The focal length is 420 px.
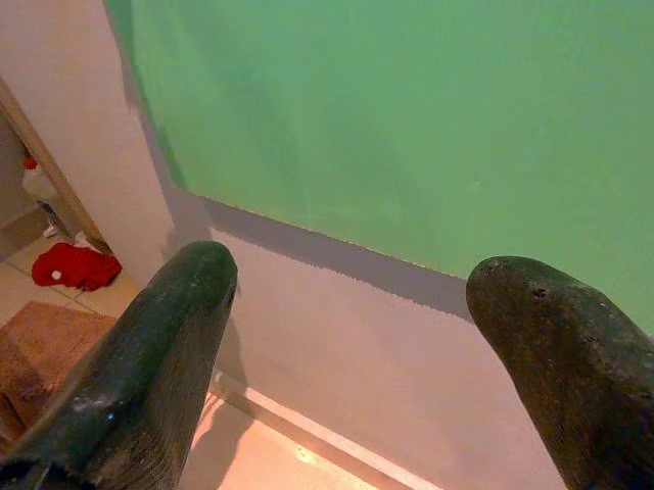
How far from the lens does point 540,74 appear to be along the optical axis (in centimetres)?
19.1

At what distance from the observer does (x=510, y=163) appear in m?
0.222

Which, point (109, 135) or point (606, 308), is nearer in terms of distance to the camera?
point (606, 308)

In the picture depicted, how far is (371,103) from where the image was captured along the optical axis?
242 mm

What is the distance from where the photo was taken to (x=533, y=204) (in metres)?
0.229

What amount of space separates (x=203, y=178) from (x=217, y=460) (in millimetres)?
626

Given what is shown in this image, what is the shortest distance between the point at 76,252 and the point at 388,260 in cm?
101.3

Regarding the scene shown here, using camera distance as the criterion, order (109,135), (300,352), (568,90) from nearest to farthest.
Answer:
(568,90) < (109,135) < (300,352)

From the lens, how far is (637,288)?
0.751 feet

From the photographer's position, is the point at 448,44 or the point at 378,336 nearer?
the point at 448,44

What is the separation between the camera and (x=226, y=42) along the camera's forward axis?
0.886 feet

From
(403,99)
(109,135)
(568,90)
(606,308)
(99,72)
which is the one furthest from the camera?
(109,135)

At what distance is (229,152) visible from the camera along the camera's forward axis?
337 mm

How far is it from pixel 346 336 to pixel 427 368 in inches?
3.67

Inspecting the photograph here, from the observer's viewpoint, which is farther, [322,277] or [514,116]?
[322,277]

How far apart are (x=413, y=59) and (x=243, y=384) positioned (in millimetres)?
709

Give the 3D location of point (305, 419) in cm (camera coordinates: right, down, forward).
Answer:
(-3.5, 32.0, 73.5)

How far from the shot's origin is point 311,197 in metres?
0.319

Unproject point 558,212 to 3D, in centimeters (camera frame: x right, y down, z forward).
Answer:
(12.9, -1.5, 22.5)

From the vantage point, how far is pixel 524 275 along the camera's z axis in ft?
0.272

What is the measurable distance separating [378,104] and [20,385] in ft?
3.309

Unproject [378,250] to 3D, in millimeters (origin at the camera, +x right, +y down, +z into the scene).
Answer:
(41, 8, 315)

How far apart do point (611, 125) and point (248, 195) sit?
26.2 centimetres
